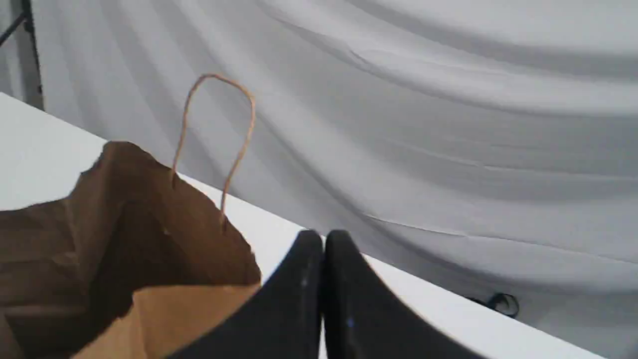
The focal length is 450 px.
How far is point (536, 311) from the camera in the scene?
60.9cm

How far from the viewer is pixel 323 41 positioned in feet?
1.733

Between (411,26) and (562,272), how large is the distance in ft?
1.176

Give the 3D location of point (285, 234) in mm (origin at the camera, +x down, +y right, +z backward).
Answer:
(112, -53, -630)

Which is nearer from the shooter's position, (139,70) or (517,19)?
(517,19)

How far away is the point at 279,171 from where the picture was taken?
66.0 centimetres

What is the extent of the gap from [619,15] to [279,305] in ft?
1.454

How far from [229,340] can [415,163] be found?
0.520m

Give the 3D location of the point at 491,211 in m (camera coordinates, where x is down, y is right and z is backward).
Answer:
(0.073, 0.208, -0.567)

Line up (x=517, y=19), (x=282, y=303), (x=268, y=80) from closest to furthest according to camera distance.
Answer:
(x=282, y=303), (x=517, y=19), (x=268, y=80)

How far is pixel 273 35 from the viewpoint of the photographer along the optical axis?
55.7 cm

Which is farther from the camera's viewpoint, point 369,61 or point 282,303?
point 369,61

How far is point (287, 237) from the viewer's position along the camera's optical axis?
625 millimetres

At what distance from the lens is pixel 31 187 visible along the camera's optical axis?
582 mm

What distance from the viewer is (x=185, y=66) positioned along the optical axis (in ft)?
2.070

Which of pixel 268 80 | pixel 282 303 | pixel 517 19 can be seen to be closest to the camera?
pixel 282 303

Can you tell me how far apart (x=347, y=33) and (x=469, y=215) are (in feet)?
0.905

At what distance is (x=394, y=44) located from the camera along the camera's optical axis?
1.637 ft

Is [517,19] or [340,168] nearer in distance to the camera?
[517,19]

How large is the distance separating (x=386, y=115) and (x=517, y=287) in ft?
0.959

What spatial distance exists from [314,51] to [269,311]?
1.603 ft

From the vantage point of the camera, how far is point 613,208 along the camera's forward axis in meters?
0.506

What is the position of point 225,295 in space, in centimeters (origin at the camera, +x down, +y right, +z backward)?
(8.3, -5.7, -26.5)
